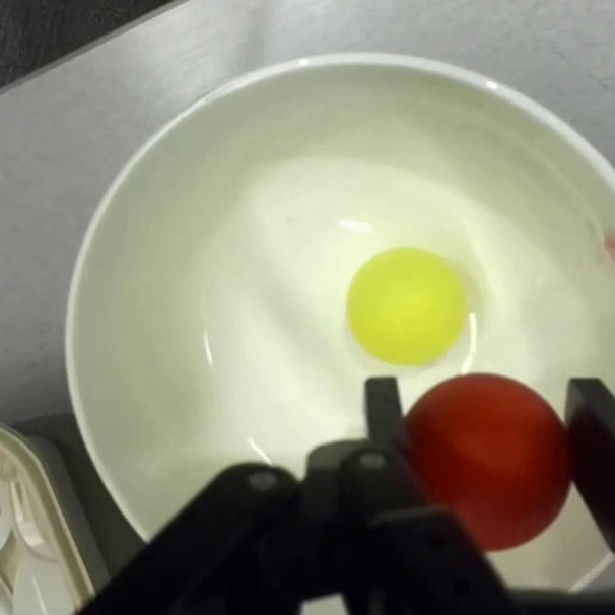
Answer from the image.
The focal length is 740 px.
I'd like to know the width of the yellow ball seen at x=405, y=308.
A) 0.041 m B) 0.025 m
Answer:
A) 0.041 m
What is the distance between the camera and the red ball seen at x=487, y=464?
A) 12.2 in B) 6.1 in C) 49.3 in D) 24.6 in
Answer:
B) 6.1 in
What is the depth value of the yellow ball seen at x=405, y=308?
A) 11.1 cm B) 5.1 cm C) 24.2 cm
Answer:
C) 24.2 cm
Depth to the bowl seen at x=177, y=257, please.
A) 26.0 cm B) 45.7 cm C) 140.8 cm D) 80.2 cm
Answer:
A) 26.0 cm
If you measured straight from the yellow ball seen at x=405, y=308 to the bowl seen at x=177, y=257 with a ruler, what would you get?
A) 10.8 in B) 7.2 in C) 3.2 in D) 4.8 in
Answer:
C) 3.2 in
